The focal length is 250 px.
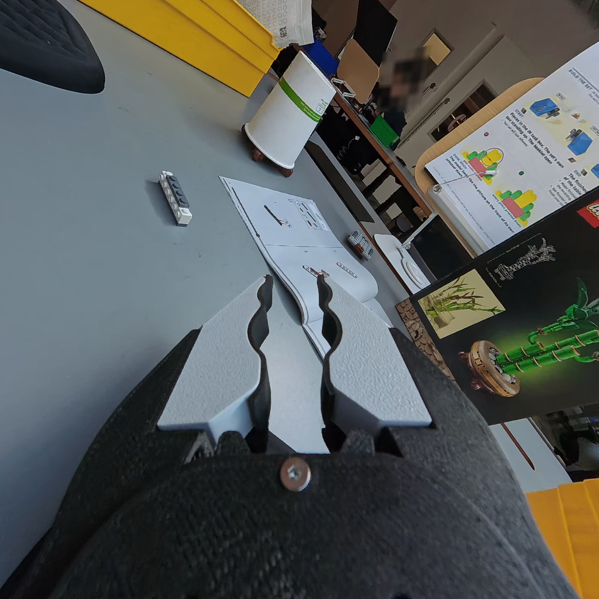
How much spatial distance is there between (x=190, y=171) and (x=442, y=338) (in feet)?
1.233

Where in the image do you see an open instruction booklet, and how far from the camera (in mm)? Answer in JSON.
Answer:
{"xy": [301, 243], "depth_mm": 319}

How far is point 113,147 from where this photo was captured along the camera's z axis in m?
0.206

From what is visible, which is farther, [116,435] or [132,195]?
[132,195]

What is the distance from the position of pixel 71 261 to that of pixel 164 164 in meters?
0.138

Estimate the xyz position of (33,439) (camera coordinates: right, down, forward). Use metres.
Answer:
(-0.106, 0.056, 0.100)

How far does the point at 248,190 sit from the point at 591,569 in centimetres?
48.7

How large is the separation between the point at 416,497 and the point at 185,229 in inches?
8.73

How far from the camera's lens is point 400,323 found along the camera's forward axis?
15.25 inches

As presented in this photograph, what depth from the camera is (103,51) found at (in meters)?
0.266

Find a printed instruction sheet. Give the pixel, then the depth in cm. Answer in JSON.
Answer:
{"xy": [518, 155], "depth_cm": 40.2}

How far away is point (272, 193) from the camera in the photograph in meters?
0.343

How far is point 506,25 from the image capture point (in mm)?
3221

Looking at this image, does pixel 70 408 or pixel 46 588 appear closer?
pixel 46 588

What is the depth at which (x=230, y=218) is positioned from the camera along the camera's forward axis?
255mm

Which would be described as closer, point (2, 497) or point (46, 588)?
point (46, 588)

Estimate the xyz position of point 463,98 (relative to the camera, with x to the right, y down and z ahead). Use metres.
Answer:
(2.365, -2.900, 3.619)

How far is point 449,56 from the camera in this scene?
3611 millimetres

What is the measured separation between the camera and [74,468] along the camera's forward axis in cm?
10.3
